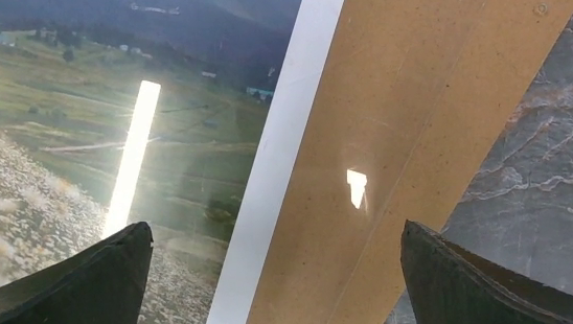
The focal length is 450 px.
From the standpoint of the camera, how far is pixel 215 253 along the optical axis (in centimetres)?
18.8

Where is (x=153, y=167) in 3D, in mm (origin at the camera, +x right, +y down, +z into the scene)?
(-56, 3, 187)

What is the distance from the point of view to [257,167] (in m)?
0.18

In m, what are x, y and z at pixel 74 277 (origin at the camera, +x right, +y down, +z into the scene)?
(-0.045, 0.025, 0.094)

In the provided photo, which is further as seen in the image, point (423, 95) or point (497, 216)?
point (497, 216)

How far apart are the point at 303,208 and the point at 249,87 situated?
54mm

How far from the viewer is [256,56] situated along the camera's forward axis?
0.18 m

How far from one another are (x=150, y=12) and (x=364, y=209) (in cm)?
11.8

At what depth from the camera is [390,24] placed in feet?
0.59

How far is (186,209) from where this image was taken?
7.39 inches

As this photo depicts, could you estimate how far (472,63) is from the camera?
0.18 metres

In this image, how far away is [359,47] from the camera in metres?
0.18

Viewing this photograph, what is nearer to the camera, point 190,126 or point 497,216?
point 190,126

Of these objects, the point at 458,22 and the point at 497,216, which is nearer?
the point at 458,22

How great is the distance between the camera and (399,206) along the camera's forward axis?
184mm

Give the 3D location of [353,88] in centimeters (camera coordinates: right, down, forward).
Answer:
(2.7, -2.9, 18.2)

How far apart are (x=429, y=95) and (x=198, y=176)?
0.10 m

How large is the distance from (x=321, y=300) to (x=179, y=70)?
11.2 cm

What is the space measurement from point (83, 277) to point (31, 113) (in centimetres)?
11.9

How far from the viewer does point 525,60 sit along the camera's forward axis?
0.18 meters

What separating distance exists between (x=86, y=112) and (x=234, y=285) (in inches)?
3.76
